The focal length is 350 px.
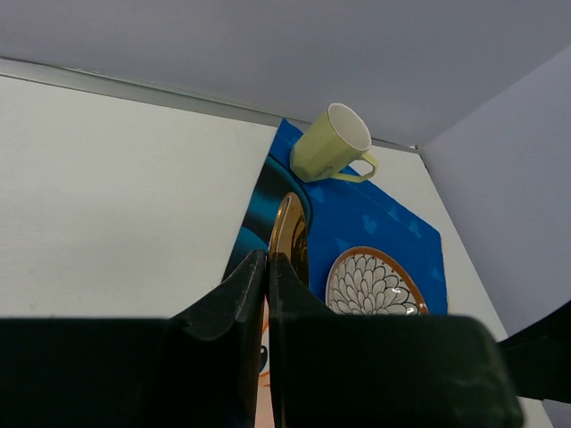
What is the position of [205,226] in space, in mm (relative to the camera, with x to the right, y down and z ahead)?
(-90, 9, 409)

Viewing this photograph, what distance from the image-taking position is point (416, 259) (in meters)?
0.627

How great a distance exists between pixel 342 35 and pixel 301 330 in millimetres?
532

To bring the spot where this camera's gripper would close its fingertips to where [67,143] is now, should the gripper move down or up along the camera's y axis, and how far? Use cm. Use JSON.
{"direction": "up", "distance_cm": 9.7}

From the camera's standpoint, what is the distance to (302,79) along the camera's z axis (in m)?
0.549

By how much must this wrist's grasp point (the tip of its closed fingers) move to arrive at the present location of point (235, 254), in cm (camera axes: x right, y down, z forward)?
(-5.0, 2.5, 26.6)

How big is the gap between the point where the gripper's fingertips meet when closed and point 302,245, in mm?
17

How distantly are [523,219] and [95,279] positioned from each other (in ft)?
2.626

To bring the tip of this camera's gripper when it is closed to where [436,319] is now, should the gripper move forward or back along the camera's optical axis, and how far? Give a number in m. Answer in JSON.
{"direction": "back", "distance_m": 0.115}

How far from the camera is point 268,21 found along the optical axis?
43.1cm

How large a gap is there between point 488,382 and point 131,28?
466mm

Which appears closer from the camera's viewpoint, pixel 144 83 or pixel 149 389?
pixel 149 389

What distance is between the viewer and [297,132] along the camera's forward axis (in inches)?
23.25

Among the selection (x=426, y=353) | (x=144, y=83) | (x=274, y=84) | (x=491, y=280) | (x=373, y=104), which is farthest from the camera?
(x=491, y=280)

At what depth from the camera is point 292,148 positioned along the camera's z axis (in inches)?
21.25

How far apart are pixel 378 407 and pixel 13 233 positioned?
35.9 cm

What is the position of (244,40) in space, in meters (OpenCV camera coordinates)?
(-0.049, -0.231, 0.448)

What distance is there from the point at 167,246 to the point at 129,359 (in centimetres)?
35.7

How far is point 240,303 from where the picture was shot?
89mm

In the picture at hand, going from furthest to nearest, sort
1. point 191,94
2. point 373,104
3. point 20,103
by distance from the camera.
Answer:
point 373,104 → point 191,94 → point 20,103

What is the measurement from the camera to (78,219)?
0.332 meters

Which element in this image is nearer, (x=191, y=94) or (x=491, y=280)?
(x=191, y=94)

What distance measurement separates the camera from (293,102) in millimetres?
600

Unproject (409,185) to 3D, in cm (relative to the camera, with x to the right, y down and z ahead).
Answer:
(27.2, -7.2, 74.6)

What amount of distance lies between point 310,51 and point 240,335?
503 millimetres

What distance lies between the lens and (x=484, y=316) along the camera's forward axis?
677 mm

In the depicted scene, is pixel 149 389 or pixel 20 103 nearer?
pixel 149 389
